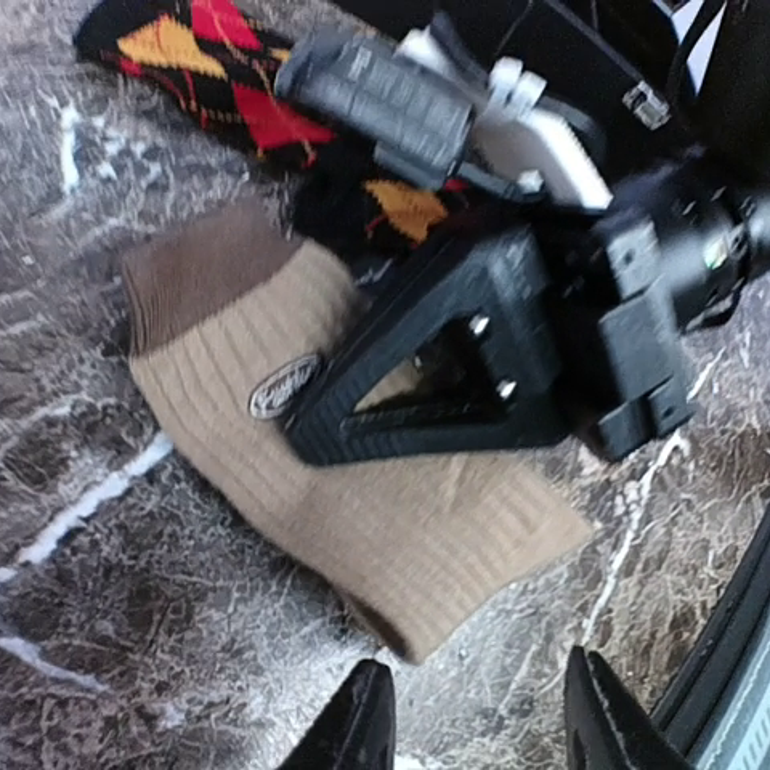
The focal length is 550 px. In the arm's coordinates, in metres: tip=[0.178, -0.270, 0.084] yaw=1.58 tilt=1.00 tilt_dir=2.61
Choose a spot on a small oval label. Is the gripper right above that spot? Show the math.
Small oval label: pixel (273, 397)
Where the gripper would land: (317, 646)
Error right in the picture ≈ -0.025 m
Error up in the picture ≈ 0.069 m
Picture right, in the arm's axes = (cos(yaw), sin(yaw)) = (cos(1.58), sin(1.58)) = (-0.009, 1.000)
Picture up, in the arm's axes = (-sin(yaw), cos(yaw)) = (-1.000, -0.009)
Move = error right * picture right + error up * picture up = -0.025 * (-0.009, 1.000) + 0.069 * (-1.000, -0.009) = (-0.069, -0.026) m
New position = tip + move = (0.178, -0.270) + (-0.069, -0.026) = (0.109, -0.296) m
Length of the move = sqrt((-0.069)^2 + (-0.026)^2) = 0.074 m
Lined up (within 0.02 m)? 0.074 >= 0.02, so no
